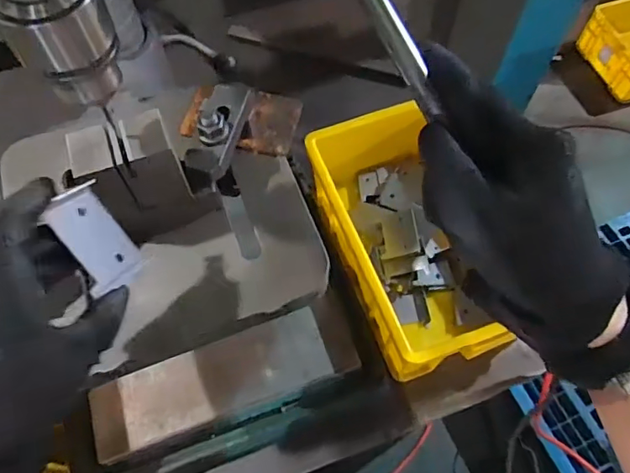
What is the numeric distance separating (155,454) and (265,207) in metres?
0.324

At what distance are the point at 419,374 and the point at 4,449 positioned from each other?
491mm

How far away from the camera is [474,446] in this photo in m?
1.253

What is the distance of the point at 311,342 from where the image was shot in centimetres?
63.1

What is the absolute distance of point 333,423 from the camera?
64.2 cm

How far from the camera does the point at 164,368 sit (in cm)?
61.5

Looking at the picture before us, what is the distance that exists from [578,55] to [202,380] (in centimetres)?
182.0

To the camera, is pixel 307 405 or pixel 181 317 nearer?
pixel 181 317

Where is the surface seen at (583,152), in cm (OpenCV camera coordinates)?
(92.9, -29.2, 176.5)

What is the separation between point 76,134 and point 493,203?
307mm

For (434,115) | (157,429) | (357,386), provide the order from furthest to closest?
(357,386)
(157,429)
(434,115)

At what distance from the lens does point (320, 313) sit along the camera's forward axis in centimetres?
64.0

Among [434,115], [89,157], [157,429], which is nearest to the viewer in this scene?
[434,115]

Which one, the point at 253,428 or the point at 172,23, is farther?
the point at 172,23

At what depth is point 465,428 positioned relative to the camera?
126.4 cm

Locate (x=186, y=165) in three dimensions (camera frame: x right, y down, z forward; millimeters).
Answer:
(-106, -60, 436)

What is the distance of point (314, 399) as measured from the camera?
0.643 m

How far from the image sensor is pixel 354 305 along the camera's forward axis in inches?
26.77

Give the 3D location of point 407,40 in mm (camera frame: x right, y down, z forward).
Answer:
(44, -92, 242)

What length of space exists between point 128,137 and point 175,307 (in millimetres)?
135

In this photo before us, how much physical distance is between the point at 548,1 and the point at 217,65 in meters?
0.717

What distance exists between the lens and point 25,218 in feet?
0.980
